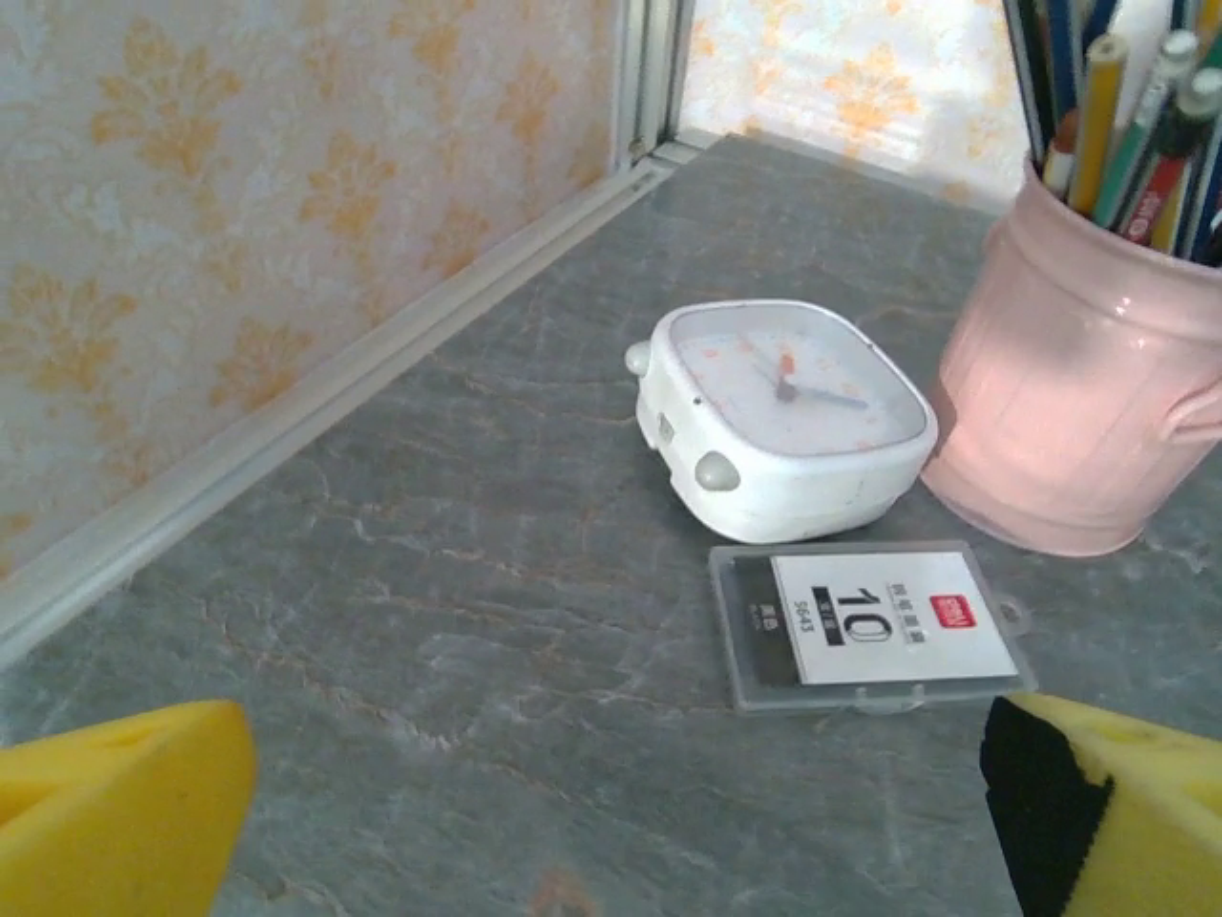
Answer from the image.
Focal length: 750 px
distance camera to the small white square clock - 10.1 inches
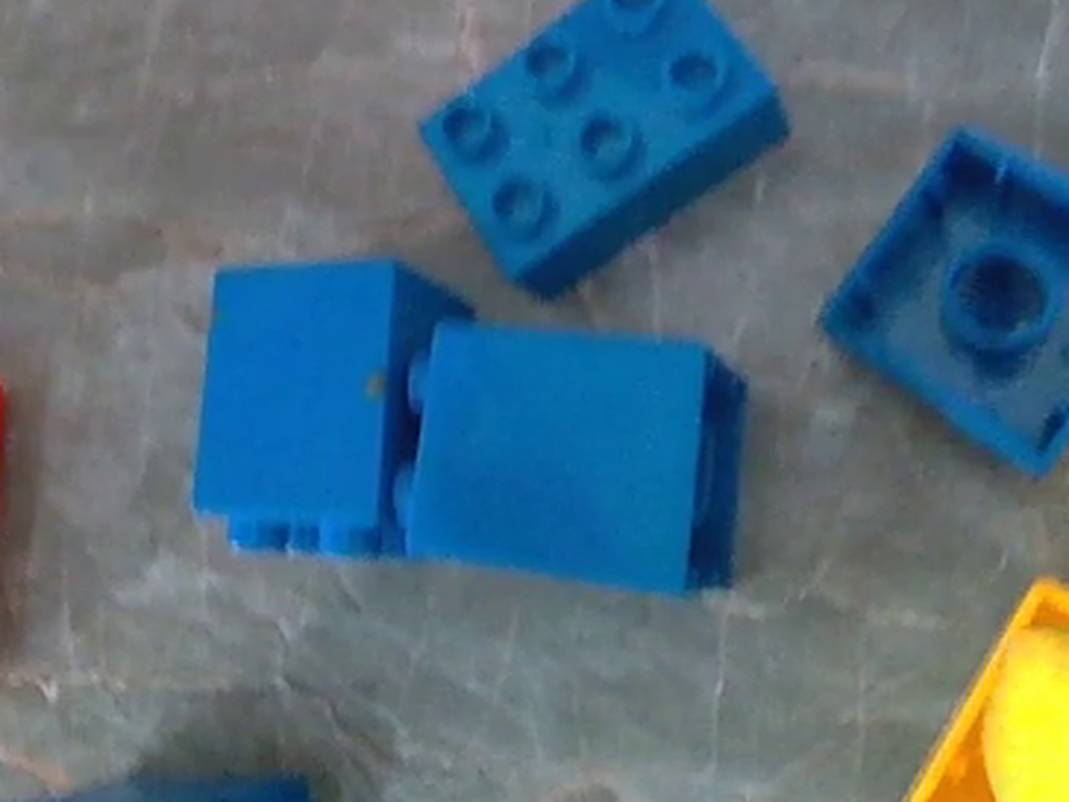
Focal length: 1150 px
distance camera to the upturned blue brick seen at (1011, 295) - 5.7 inches
